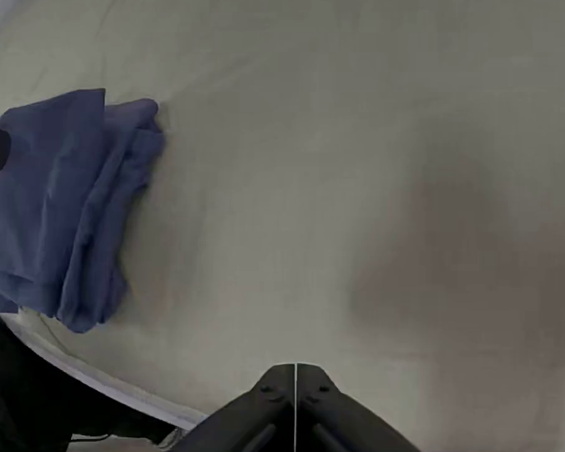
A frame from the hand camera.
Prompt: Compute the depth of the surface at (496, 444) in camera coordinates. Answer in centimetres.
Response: It's about 13.7 centimetres away.

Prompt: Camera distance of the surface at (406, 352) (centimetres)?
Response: That's 17.0 centimetres.

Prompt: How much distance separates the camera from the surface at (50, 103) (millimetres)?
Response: Estimated at 235 millimetres.

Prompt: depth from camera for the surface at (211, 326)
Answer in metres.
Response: It's roughly 0.208 metres from the lens.

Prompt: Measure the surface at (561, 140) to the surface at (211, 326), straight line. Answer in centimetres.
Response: Close to 25.3 centimetres.

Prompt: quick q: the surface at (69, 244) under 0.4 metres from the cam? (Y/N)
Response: Y

